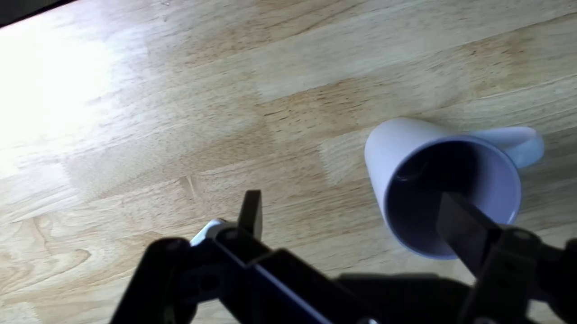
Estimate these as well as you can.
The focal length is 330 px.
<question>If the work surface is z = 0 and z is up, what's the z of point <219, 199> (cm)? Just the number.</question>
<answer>0.0</answer>
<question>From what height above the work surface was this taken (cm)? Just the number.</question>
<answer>32.5</answer>
